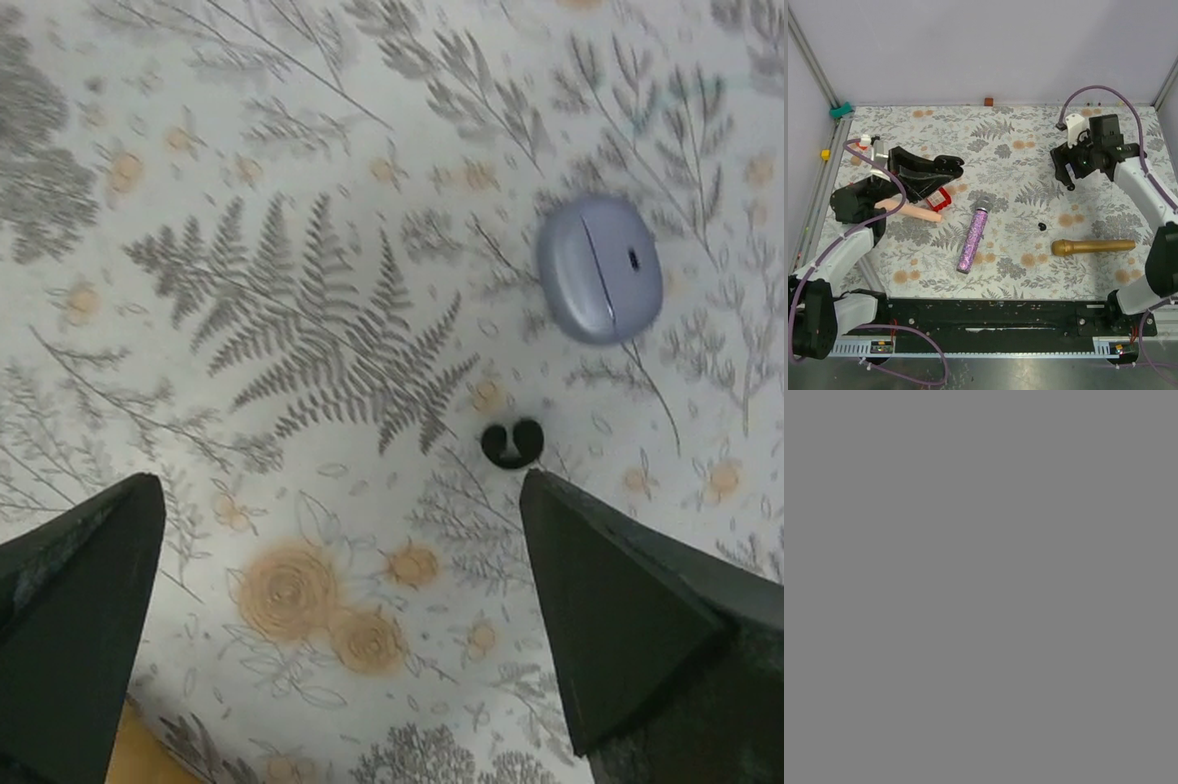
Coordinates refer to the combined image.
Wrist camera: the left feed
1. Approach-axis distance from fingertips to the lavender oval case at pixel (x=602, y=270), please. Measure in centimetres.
14.2 centimetres
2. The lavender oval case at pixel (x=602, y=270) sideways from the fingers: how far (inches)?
4.1 inches to the right
